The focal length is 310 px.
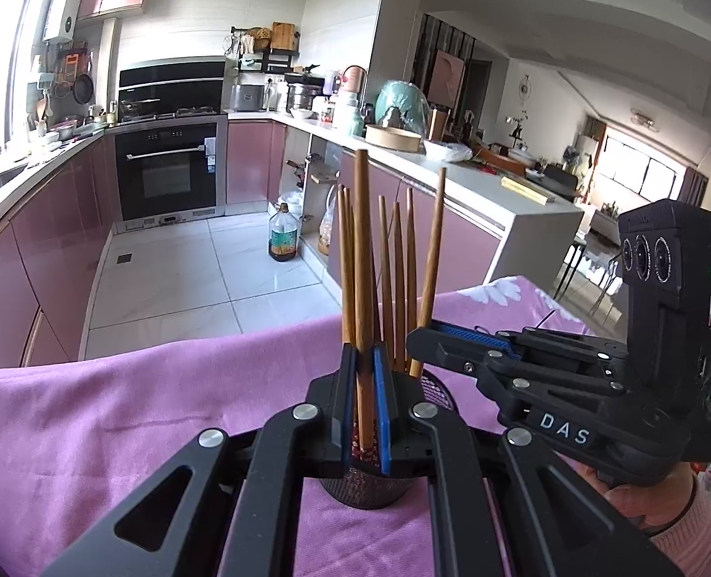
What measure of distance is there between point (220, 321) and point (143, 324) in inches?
15.78

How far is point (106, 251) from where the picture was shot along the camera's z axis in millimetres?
1491

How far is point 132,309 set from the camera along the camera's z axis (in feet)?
4.086

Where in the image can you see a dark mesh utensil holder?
(365, 487)

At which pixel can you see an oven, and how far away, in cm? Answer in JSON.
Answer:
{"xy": [169, 172], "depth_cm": 172.7}

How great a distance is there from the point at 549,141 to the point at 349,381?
612.9 centimetres

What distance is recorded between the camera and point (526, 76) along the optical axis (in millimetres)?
3287

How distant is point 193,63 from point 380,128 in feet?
5.731

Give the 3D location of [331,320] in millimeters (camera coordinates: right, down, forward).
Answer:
(-32, 42, 405)

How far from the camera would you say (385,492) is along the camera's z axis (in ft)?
0.695

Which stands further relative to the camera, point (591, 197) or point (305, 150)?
point (591, 197)

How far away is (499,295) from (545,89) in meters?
5.322

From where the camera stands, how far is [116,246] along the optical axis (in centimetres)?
160.5

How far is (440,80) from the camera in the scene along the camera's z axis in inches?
115.49

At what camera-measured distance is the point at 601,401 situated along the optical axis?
0.088m

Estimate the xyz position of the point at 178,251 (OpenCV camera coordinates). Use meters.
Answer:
(-1.127, -0.222, 1.699)

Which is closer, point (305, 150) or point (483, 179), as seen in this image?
point (483, 179)

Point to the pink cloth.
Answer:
(112, 415)

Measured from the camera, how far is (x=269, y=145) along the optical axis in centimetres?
200.9

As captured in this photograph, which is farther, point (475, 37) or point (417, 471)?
point (475, 37)
